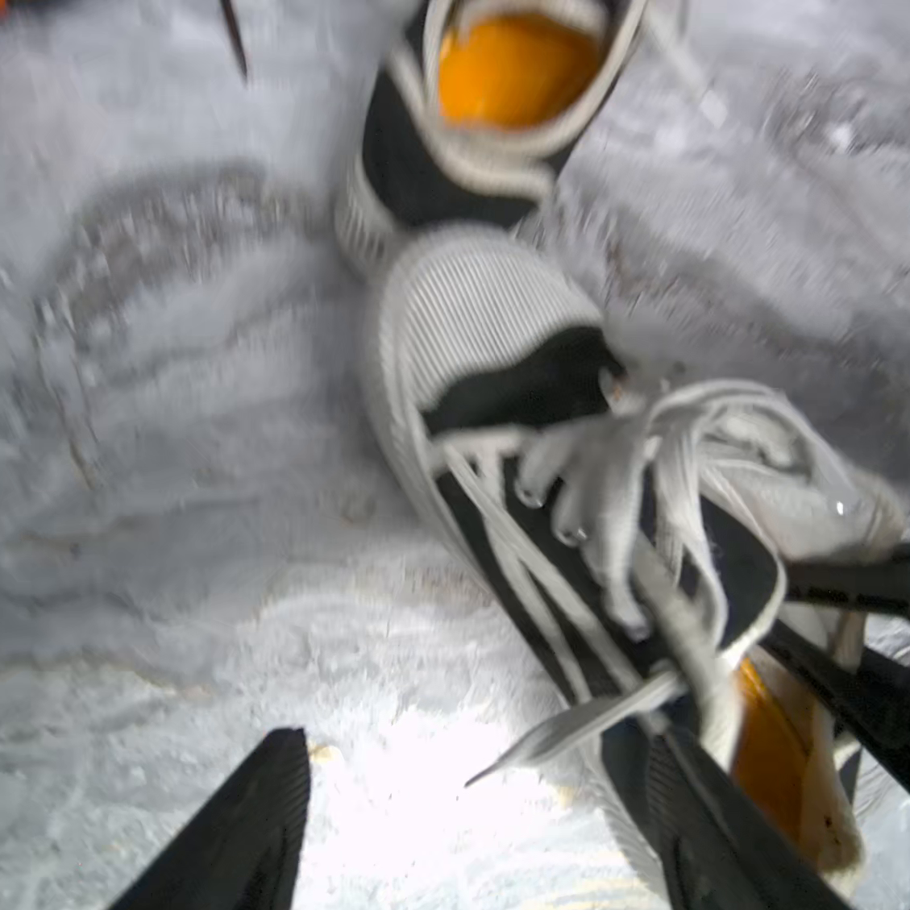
If the image is revealed gradually from the bottom up, which of the orange insole located at <524, 65> or the shoe located at <626, 501> appears first?
the shoe
With columns numbered from the right edge, is the column shift that would bring the shoe located at <626, 501> to the centre negative or positive?
positive
Which side should I shove the shoe located at <626, 501> from, left or right, so it slides out of the frame across the more distant side edge?
right
